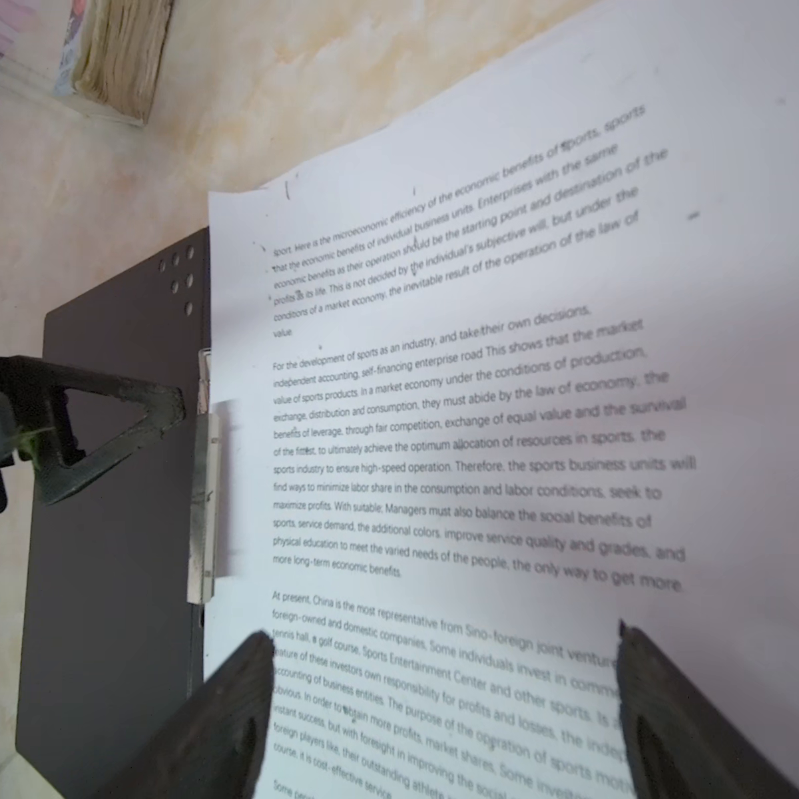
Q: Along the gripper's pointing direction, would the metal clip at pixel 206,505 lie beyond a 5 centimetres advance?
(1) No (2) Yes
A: 2
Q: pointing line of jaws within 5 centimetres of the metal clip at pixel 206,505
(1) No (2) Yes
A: 1
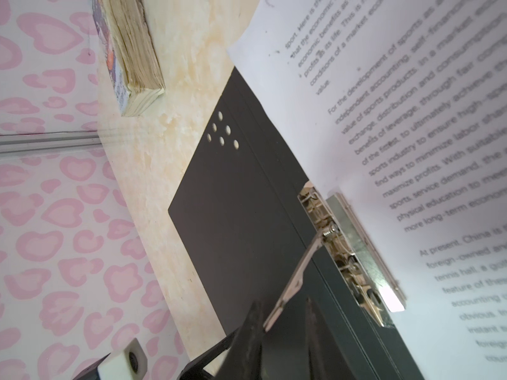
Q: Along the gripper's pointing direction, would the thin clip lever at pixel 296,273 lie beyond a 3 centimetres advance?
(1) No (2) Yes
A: 2
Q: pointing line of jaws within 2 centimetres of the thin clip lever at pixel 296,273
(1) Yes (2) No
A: 2
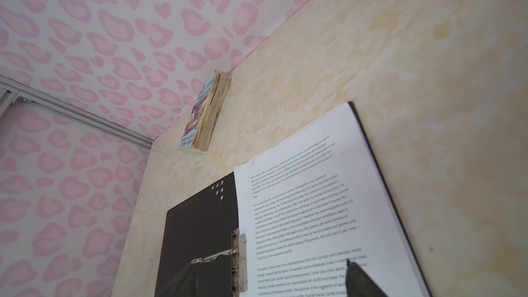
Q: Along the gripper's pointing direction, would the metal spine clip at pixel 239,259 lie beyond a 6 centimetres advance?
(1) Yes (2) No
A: 1
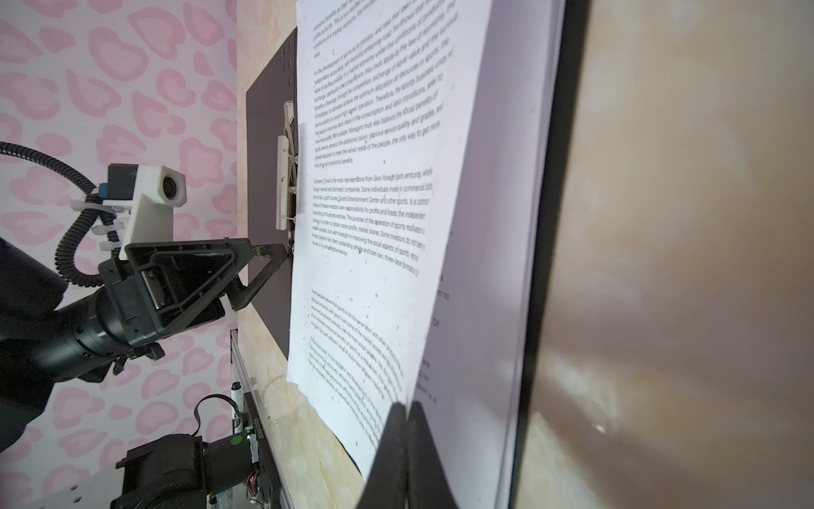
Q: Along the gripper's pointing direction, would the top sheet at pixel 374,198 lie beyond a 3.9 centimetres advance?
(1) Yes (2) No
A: 1
